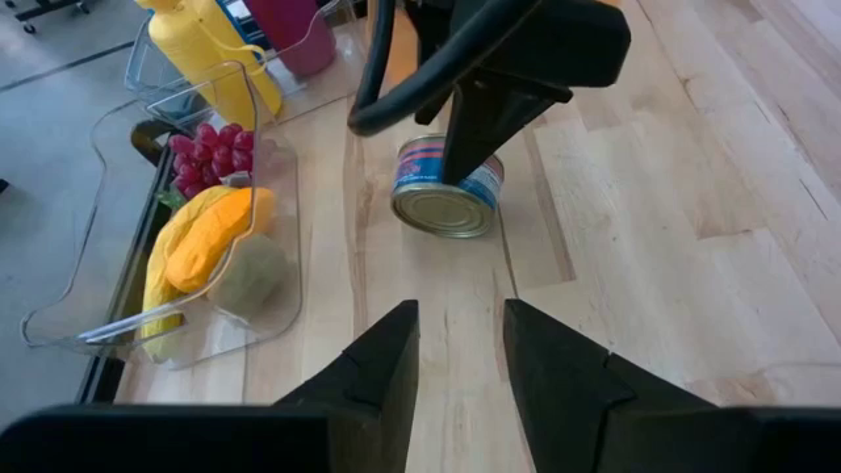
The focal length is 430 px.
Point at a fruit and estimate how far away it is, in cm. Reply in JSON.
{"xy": [243, 142], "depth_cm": 43.2}
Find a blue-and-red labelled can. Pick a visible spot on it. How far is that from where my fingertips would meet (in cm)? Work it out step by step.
Where the fingertips would meet: pixel (463, 315), depth: about 11.0 cm
Blue-and-red labelled can: pixel (451, 210), depth: about 31.1 cm
Forward = object depth - fingertip depth = 31.1 - 11.0 = 20.1 cm
Right of the fingertips: about 1.0 cm
Down from the fingertips: about -4.1 cm
Distance = sqrt(forward^2 + right^2 + down^2) = sqrt(20.1^2 + 1.0^2 + (-4.1)^2) = 20.5 cm
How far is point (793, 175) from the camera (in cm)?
30.2
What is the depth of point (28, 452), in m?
0.035
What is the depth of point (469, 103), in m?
0.196
